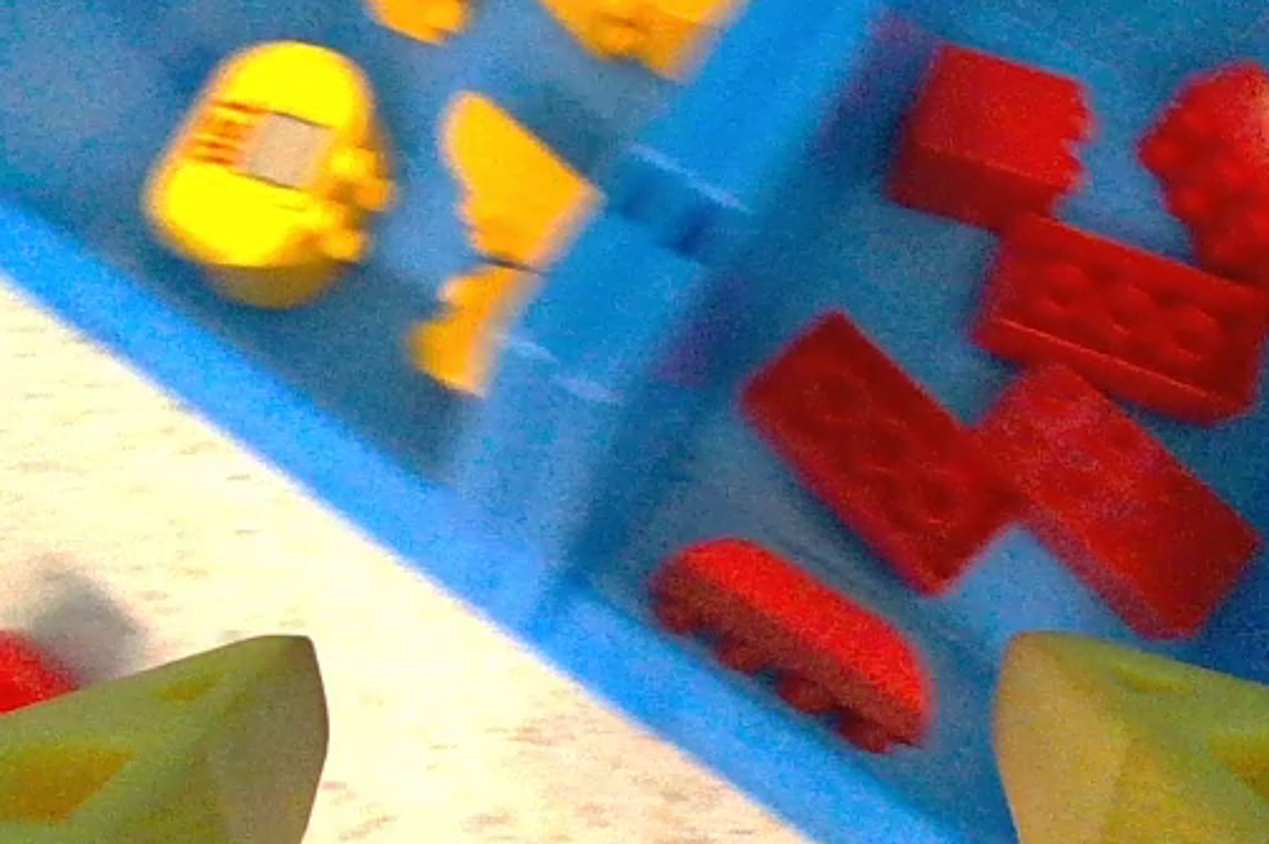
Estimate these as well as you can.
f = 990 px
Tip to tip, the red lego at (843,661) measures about 6.1cm.
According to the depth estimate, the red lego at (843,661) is 20.1cm from the camera.
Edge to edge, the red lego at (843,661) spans 2.2cm.
